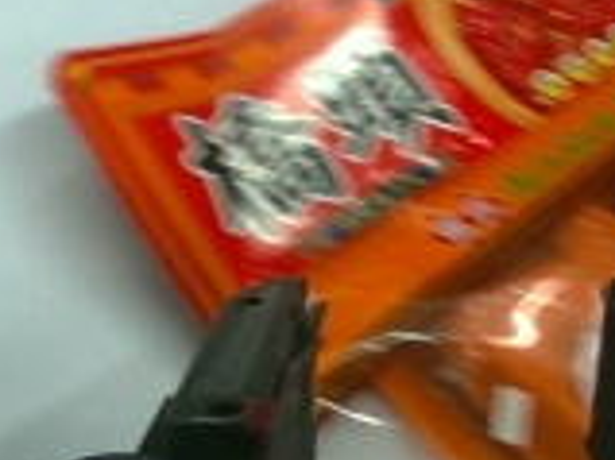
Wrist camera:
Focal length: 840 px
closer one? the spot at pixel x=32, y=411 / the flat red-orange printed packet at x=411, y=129 The spot at pixel x=32, y=411.
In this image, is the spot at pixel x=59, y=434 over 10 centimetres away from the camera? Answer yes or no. Yes.
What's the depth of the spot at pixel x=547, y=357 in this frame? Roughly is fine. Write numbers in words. Sixteen centimetres.
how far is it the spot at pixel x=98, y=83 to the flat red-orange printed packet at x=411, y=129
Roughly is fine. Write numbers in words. Seven centimetres.
